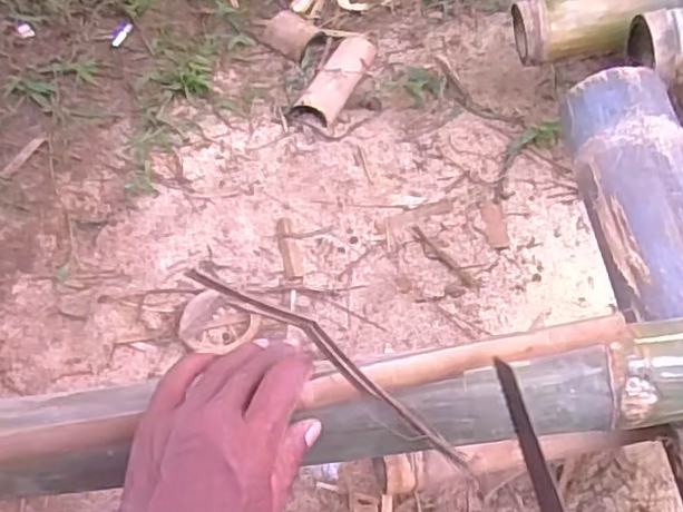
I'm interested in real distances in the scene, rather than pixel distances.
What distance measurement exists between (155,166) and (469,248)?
416 millimetres

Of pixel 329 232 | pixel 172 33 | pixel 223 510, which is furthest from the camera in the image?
pixel 172 33

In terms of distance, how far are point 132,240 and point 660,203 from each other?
0.574m

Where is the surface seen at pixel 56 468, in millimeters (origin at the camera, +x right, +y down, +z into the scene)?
(-189, 141, 460)

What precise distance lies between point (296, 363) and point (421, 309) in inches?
14.82

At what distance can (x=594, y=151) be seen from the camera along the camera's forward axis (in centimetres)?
60.4

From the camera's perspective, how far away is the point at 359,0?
44.81 inches

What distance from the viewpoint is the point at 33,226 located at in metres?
0.842

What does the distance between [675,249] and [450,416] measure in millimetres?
232

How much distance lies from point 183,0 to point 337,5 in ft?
0.819

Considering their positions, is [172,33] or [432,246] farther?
[172,33]

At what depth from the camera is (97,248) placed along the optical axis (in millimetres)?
818

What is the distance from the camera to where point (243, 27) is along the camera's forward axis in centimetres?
107.7

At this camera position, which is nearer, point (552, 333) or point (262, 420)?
point (262, 420)

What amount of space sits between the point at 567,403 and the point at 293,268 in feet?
1.319

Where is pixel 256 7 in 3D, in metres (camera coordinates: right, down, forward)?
(-0.135, -0.398, 1.111)

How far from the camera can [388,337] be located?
0.735m

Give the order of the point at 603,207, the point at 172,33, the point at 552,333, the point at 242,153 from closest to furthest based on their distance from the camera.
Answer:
1. the point at 552,333
2. the point at 603,207
3. the point at 242,153
4. the point at 172,33

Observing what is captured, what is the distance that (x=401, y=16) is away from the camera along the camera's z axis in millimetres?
1114

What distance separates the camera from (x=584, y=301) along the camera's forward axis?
0.751 meters

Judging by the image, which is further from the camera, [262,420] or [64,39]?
[64,39]

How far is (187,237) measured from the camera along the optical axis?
0.833 metres

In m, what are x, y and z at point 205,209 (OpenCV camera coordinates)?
(-0.169, -0.057, 0.862)
